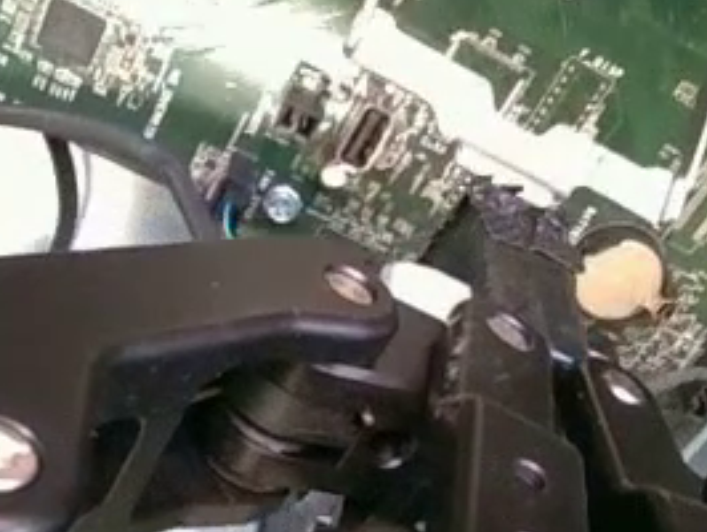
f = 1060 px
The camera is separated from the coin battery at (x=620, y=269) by twenty-two centimetres.
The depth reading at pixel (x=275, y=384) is eleven centimetres.
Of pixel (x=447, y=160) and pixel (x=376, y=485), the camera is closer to pixel (x=376, y=485).
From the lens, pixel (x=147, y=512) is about ten centimetres away.
